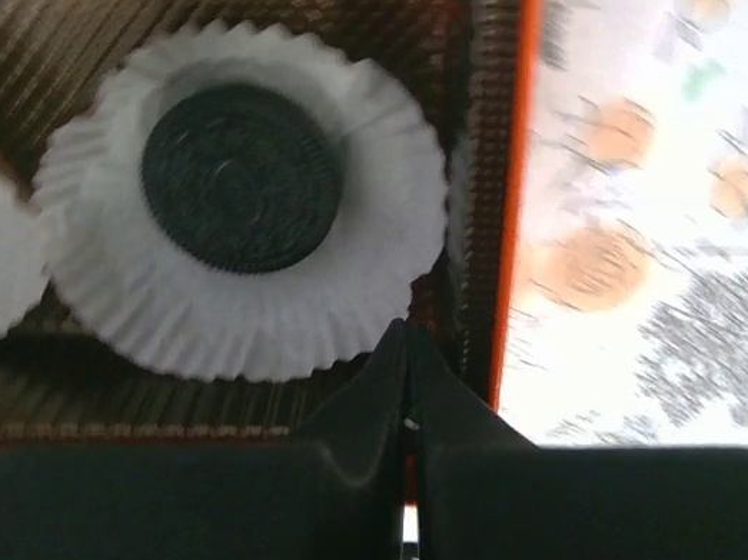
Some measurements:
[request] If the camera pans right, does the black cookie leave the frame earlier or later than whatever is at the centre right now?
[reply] Earlier.
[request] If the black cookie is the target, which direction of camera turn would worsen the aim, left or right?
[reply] Right.
